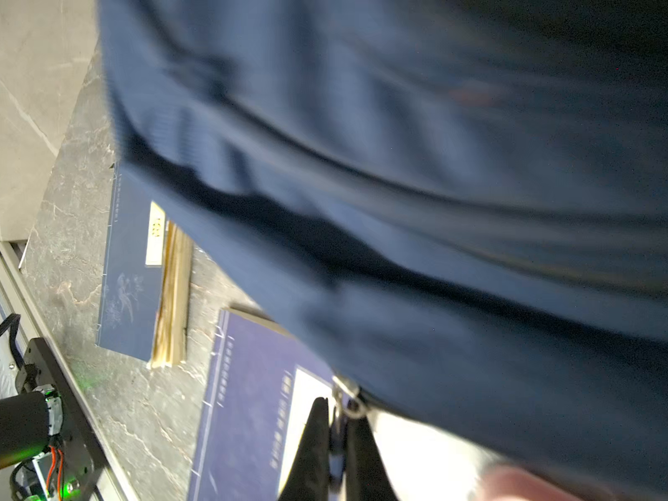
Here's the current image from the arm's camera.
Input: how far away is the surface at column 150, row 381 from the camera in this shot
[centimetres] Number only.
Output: 26.6
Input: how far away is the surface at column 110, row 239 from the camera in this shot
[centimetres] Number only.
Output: 30.6
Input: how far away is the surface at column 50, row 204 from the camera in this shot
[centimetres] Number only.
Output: 40.0
